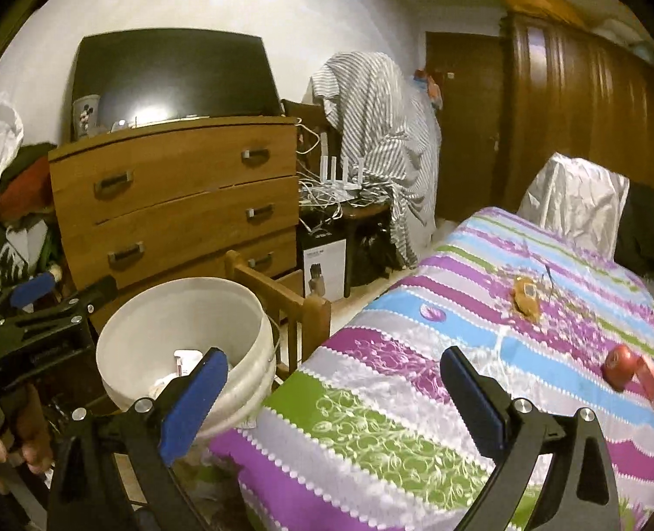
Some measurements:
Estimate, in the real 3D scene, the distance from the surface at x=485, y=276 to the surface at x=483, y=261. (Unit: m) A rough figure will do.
0.08 meters
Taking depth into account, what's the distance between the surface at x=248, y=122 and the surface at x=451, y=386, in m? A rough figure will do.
0.82 meters
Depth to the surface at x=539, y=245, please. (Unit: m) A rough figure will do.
0.73 meters
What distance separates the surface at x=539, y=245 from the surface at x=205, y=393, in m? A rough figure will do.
1.04 meters
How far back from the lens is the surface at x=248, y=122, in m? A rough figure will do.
0.70 meters
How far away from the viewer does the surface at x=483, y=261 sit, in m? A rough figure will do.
0.57 meters
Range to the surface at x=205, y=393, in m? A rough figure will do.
0.08 meters
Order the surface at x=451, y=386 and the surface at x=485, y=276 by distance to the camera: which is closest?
the surface at x=451, y=386
